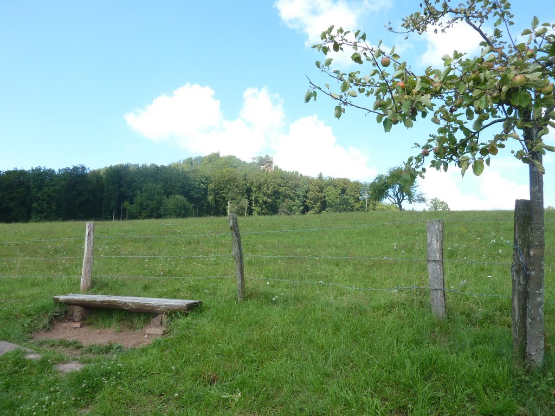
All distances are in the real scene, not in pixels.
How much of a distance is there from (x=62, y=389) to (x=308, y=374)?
2.85m

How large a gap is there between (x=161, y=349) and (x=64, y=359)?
4.61ft

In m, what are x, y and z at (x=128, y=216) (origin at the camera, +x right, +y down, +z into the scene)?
(-26.54, 1.60, 65.75)

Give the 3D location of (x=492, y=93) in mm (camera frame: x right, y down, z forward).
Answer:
(1551, -822, 2654)

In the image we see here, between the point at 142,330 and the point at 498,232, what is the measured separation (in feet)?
41.2

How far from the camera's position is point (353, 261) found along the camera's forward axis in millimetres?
9656

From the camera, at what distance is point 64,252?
13758 millimetres

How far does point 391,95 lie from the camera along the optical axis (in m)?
2.80

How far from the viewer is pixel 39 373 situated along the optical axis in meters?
4.71

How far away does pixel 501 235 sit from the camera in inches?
496

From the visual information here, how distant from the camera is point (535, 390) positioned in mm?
3527

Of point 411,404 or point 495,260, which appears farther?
point 495,260

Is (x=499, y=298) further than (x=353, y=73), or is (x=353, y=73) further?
(x=499, y=298)

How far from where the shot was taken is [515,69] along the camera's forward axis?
272 cm

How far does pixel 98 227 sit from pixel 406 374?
2150 centimetres

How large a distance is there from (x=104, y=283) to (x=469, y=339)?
7.65 metres

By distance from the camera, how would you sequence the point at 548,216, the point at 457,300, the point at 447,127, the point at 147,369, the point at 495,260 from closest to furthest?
the point at 447,127
the point at 147,369
the point at 457,300
the point at 495,260
the point at 548,216

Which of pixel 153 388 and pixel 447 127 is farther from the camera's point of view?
pixel 153 388

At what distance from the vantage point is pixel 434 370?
13.0 feet

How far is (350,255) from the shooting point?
10539 mm

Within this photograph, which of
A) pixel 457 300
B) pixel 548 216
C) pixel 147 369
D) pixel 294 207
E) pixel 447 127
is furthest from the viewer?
pixel 294 207

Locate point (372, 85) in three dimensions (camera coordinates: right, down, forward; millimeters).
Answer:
(793, -1019, 3074)

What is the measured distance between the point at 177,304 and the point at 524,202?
495 centimetres
